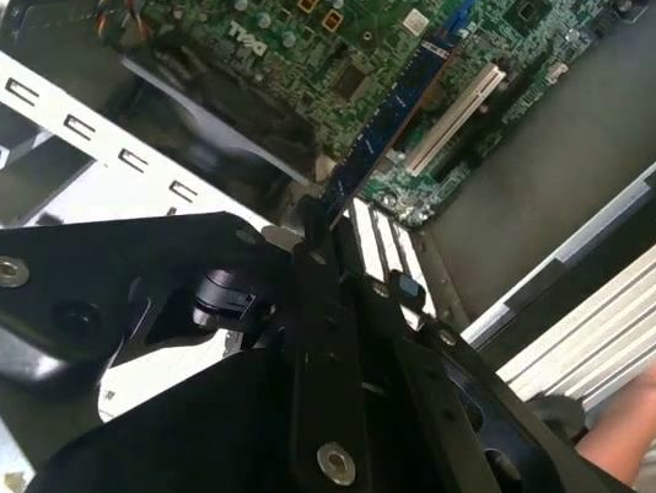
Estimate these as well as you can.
The spot at (245, 213) and the ram near (397, 111): which of them is farther from the lens?
the spot at (245, 213)
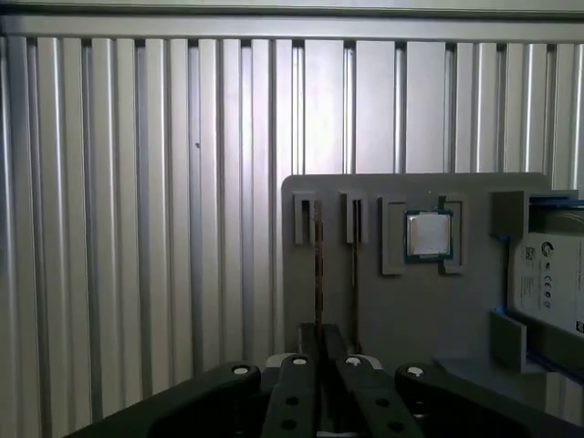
The hard drive near (547, 274) and the ribbed metal table near (137, 228): which of them is farther from the lens?
the ribbed metal table
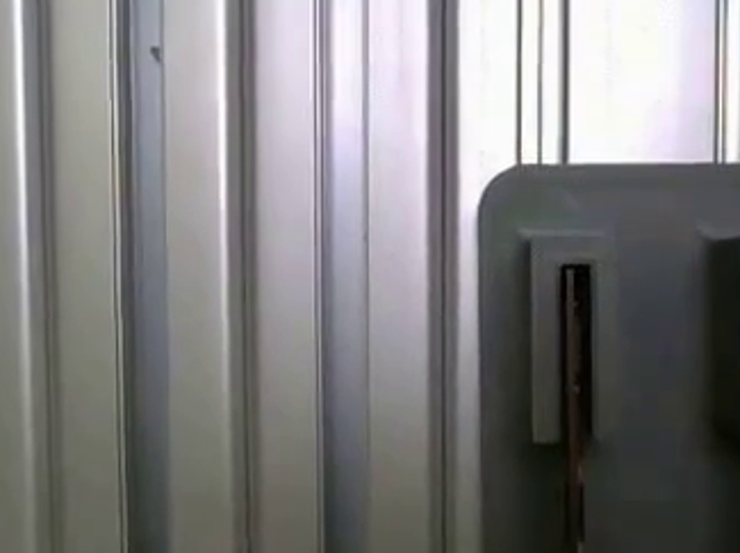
The spot at (260, 513) and the ram near (572, 433): which of them is farther from the lens?
the spot at (260, 513)
